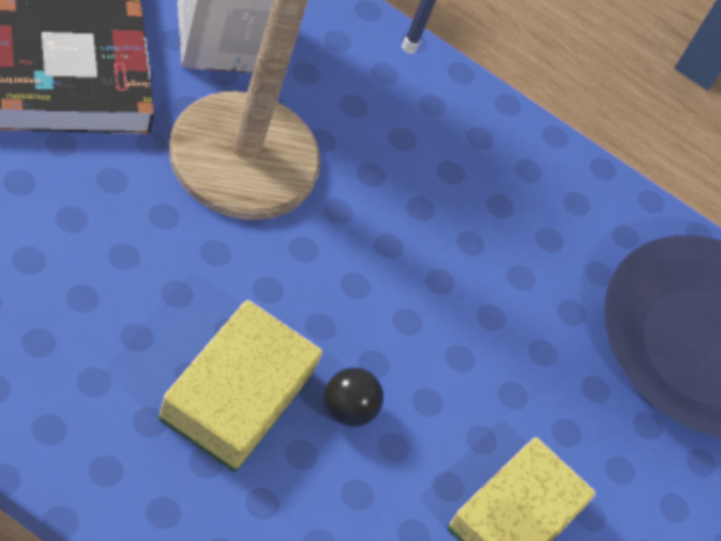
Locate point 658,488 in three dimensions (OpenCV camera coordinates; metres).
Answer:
(0.223, 0.163, 1.184)

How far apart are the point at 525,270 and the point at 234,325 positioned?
0.26m

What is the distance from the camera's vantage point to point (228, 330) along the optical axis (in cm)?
112.8

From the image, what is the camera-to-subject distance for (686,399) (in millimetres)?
1227

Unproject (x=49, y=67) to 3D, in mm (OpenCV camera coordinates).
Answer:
(-237, -155, 1228)

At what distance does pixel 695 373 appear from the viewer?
1245mm

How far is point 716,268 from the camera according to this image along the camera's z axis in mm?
1297

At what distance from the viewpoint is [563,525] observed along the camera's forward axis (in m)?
1.11

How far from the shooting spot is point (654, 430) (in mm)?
1211

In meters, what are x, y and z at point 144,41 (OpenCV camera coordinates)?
(-0.170, -0.180, 1.264)

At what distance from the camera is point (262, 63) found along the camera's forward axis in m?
1.15

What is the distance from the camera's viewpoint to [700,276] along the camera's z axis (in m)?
1.29

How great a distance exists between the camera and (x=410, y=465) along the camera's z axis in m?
1.14
